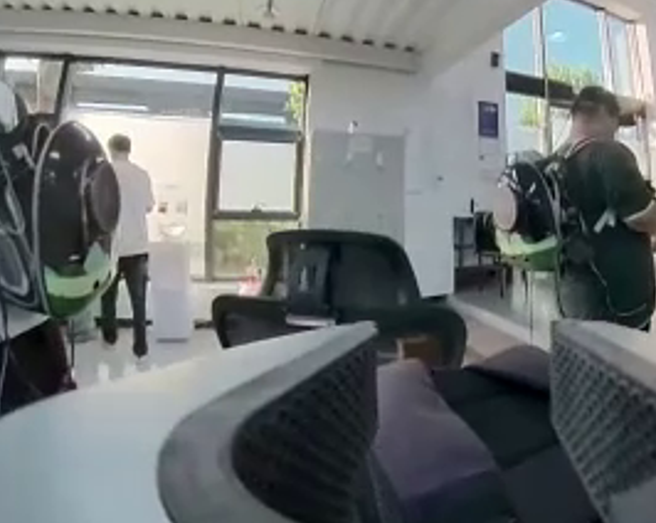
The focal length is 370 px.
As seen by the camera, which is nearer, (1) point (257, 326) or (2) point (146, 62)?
(1) point (257, 326)

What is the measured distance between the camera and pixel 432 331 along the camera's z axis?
663mm

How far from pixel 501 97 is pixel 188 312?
4178mm

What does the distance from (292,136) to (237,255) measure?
4.566 feet

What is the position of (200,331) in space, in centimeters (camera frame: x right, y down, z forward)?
(-113.2, 64.0, 356.8)

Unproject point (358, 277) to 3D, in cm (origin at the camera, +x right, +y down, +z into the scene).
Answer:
(5.6, 3.1, 72.3)

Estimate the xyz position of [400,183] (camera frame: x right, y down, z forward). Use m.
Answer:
(0.687, -0.742, 3.567)

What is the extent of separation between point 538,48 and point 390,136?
3024 millimetres

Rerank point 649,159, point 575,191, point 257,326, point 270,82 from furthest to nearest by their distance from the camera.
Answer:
1. point 649,159
2. point 270,82
3. point 575,191
4. point 257,326

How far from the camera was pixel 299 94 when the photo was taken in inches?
156.45

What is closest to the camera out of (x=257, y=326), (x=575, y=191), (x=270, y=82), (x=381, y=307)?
(x=381, y=307)

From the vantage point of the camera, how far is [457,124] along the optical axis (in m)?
4.000

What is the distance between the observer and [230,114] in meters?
3.942

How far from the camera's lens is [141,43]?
3.575 m

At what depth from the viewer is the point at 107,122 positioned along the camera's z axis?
3.776 meters

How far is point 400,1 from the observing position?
104.26 inches

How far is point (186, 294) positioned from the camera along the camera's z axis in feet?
10.819

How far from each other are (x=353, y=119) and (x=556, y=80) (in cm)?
320.8

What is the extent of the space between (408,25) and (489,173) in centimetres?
206.4

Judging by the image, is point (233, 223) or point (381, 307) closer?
point (381, 307)

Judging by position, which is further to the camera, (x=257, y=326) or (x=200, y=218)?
(x=200, y=218)

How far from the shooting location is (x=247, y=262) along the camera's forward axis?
166.52 inches

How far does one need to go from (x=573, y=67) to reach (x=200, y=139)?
5290 mm
